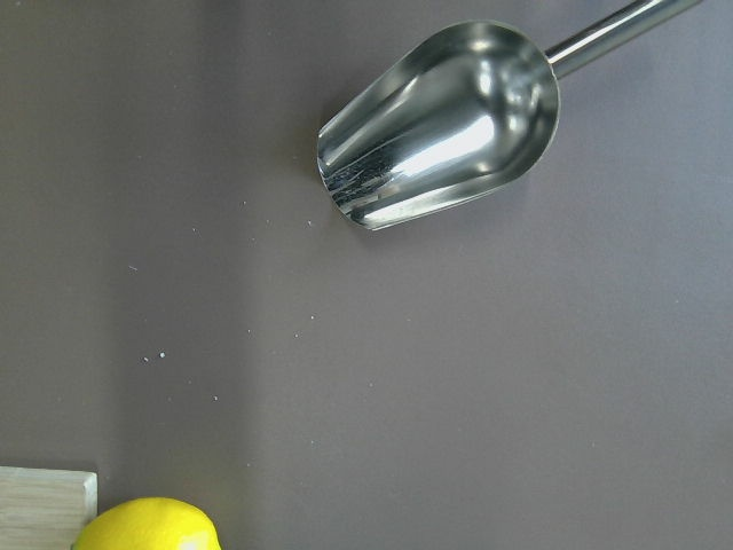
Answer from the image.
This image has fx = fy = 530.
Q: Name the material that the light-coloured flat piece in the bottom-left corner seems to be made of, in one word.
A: Wood
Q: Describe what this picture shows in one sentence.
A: A shiny metal scoop lies on a plain grey-brown surface scattered with a few tiny specks, with a bright yellow rounded object and the corner of a light wooden piece at the lower left.
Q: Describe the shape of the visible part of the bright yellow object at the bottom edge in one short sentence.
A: It has a smooth, rounded, dome-like outline.
Q: What's the camera's distance to the metal scoop at x=448, y=120 (cm)?
A: Roughly 32.3 cm
